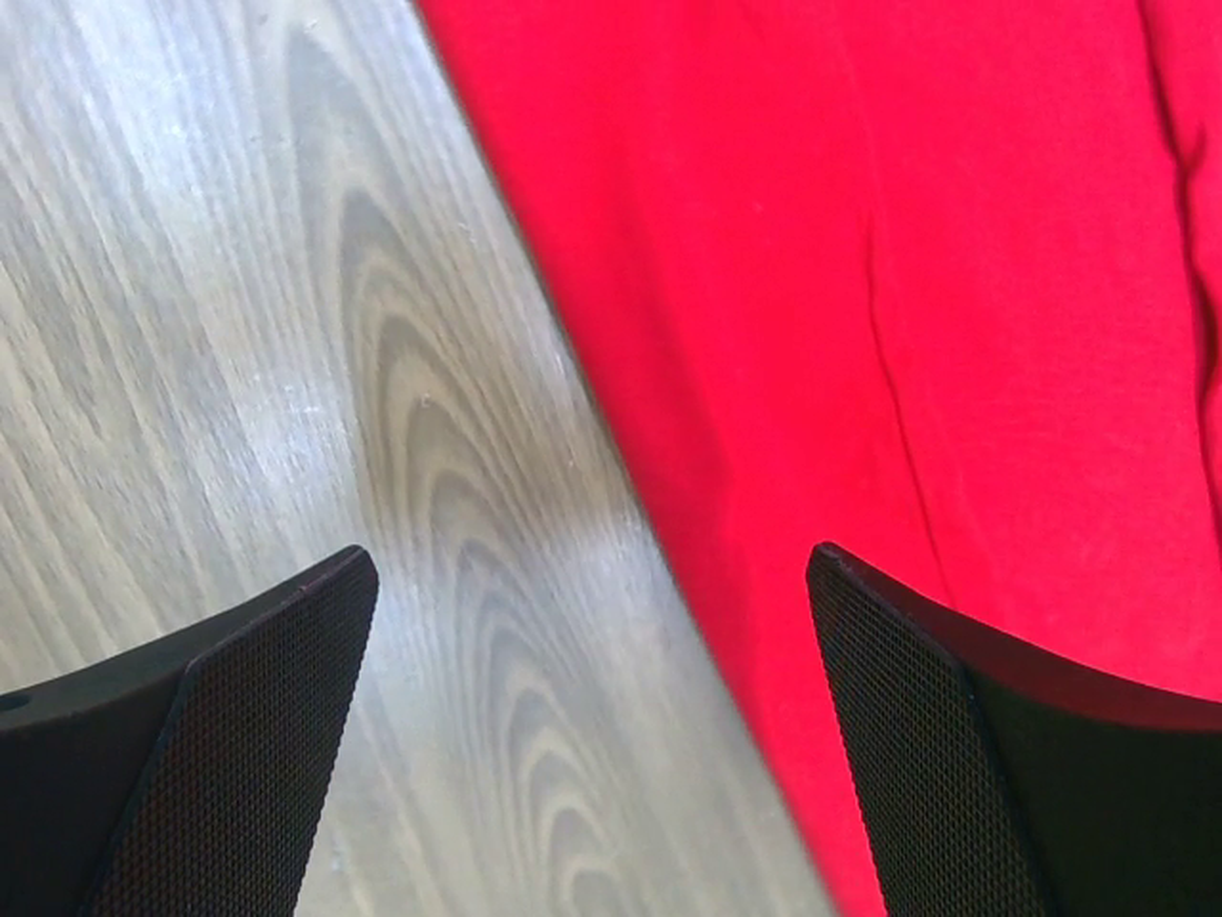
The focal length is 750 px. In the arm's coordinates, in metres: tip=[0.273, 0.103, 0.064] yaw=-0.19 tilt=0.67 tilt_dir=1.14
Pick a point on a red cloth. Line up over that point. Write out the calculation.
Red cloth: at (860, 247)
Where the gripper would land: (555, 494)
Gap right in the picture ≈ 0.081 m
Gap up in the picture ≈ 0.064 m
Picture right, in the arm's axes = (cos(yaw), sin(yaw)) = (cos(-0.19), sin(-0.19)) = (0.982, -0.189)
Picture up, in the arm's axes = (-sin(yaw), cos(yaw)) = (0.189, 0.982)
Move = gap right × picture right + gap up × picture up = 0.081 × (0.982, -0.189) + 0.064 × (0.189, 0.982) = (0.092, 0.048) m
Goal = tip + move = (0.273, 0.103) + (0.092, 0.048) = (0.365, 0.151) m
Length of the move = √(0.092² + 0.048²) = 0.104 m
Lined up before the move (within 0.02 m)? 0.104 ≥ 0.02, so no
